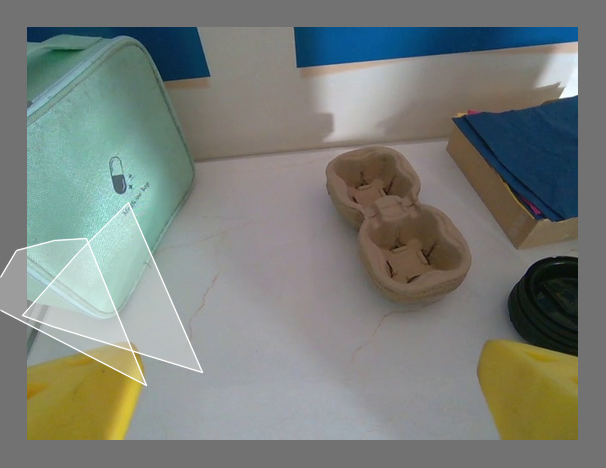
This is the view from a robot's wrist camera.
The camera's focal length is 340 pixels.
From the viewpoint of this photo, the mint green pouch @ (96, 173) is 331 mm away.
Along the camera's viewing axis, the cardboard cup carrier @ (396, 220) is 381 mm out.
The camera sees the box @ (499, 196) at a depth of 429 mm.
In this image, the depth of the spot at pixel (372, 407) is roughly 324 mm.
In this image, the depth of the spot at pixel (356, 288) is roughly 402 mm.
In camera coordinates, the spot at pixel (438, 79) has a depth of 509 mm.
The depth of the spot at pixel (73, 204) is 311 mm.
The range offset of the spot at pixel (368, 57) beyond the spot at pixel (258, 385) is 133 mm.
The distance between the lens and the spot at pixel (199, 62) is 465 mm.
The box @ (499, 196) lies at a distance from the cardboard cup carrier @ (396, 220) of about 156 mm.
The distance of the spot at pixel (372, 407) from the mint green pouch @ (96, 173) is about 354 mm.
